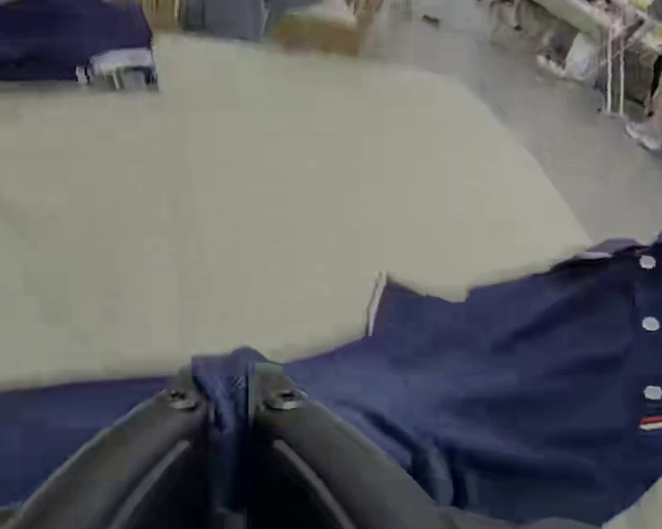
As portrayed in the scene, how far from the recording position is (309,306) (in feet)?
1.512

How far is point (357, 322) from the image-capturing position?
467 mm

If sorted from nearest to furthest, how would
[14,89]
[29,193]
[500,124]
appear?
1. [29,193]
2. [14,89]
3. [500,124]

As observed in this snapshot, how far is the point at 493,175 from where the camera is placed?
0.750 meters

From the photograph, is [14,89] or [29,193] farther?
[14,89]

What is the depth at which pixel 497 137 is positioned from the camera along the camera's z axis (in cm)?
85.5

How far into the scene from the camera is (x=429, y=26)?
2926 millimetres

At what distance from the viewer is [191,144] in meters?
0.570

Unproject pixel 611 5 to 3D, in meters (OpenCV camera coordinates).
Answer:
(2.195, -1.721, 2.697)

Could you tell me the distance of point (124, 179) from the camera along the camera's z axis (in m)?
0.491

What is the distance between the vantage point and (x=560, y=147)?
2140mm

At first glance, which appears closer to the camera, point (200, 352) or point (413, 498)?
point (413, 498)

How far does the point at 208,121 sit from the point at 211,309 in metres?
0.320

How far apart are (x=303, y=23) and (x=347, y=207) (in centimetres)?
82.6

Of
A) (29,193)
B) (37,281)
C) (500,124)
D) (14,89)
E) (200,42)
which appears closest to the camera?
(37,281)

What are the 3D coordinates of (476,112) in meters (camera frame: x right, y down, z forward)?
(0.314, -0.301, 0.911)

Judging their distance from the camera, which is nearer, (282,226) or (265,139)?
(282,226)

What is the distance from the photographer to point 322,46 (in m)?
1.220

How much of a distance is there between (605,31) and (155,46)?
3.438m

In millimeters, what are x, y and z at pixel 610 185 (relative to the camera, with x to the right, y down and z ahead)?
(1395, -310, 2042)

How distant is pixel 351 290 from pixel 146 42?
53.4cm

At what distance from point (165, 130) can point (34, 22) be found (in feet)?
1.066

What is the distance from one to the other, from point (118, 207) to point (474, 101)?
0.799 metres
